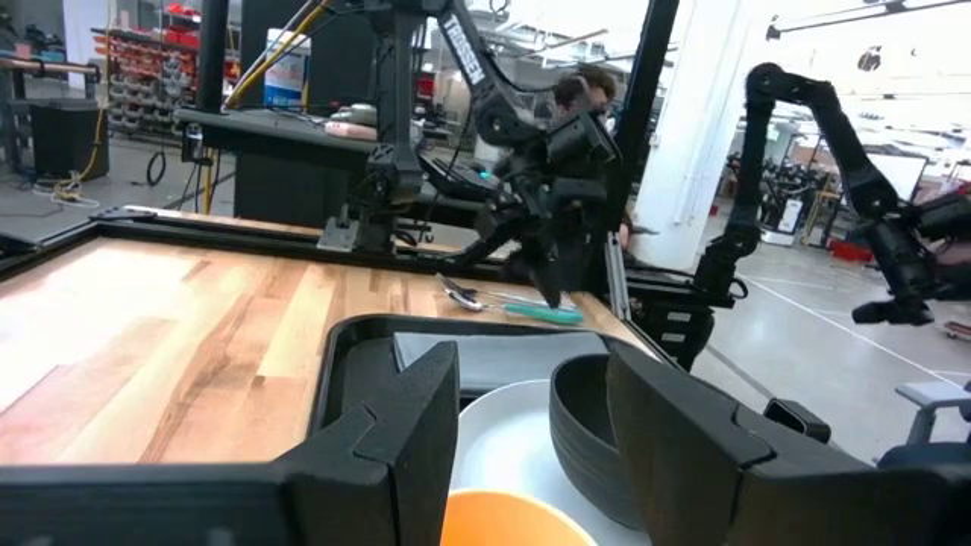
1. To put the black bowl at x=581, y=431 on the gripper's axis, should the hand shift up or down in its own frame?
Down
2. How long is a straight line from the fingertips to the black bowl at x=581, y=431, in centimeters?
Roughly 19.7 centimeters
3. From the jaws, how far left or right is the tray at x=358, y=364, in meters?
Left by 0.140 meters
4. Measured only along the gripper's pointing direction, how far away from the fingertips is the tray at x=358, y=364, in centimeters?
Roughly 32.7 centimeters
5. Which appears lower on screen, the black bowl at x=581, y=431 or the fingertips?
The black bowl at x=581, y=431
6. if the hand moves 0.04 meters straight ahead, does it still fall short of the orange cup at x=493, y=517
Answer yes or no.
Yes
